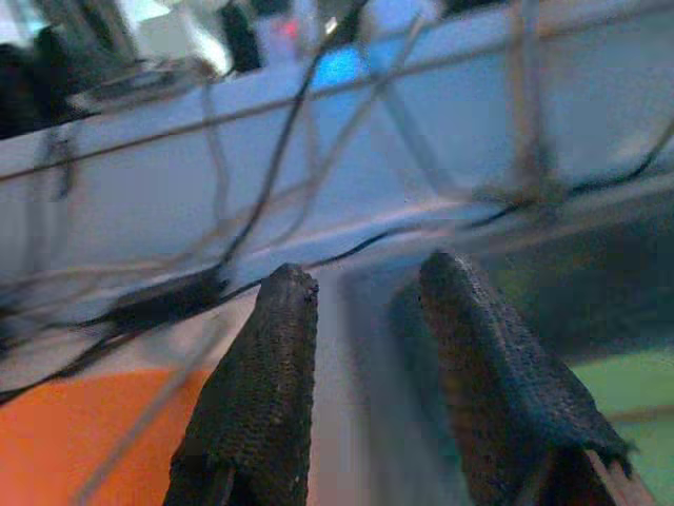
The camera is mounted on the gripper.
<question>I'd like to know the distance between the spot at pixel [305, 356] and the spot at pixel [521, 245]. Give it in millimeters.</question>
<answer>Looks like 439 millimeters.</answer>
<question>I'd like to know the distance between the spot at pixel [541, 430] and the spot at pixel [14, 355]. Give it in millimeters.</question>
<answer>Looks like 613 millimeters.</answer>
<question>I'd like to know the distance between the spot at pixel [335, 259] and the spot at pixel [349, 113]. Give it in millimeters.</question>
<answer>Looks like 174 millimeters.</answer>
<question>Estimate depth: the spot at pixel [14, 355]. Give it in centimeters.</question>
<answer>Depth: 50.1 centimeters.</answer>
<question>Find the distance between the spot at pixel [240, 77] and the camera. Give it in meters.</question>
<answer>It's roughly 0.460 meters from the lens.</answer>
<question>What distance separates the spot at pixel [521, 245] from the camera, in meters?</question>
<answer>I'd estimate 0.461 meters.</answer>
